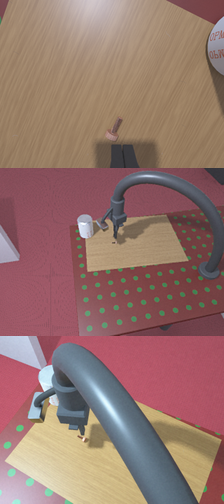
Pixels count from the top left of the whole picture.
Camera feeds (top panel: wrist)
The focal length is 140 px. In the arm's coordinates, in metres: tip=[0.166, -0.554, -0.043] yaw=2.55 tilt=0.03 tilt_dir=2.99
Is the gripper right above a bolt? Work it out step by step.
Bolt: pixel (112, 132)
Going straight down, the gripper lands at: (119, 130)
Error right in the image ≈ -0.007 m
Error up in the image ≈ 0.002 m
Image right, in the arm's axes = (cos(yaw), sin(yaw)) = (cos(2.55), sin(2.55)) = (-0.830, 0.558)
Image up, in the arm's axes = (-sin(yaw), cos(yaw)) = (-0.558, -0.830)
Move = error right · image right + error up · image up = -0.007 · (-0.830, 0.558) + 0.002 · (-0.558, -0.830) = (0.005, -0.006) m
Target = tip + move = (0.166, -0.554) + (0.005, -0.006) = (0.171, -0.560) m
Length of the move = √(0.005² + (-0.006)²) = 0.008 m
Lined up (within 0.02 m)? 0.008 < 0.02, so yes
